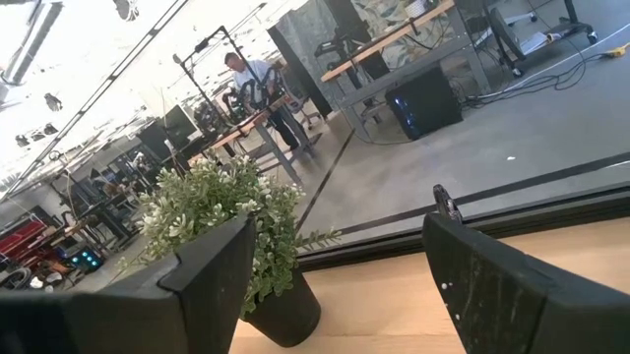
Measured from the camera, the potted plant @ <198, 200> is 283 mm away.
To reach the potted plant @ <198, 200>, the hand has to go left.
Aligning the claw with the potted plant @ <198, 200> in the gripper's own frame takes 115 mm left and 65 mm down.
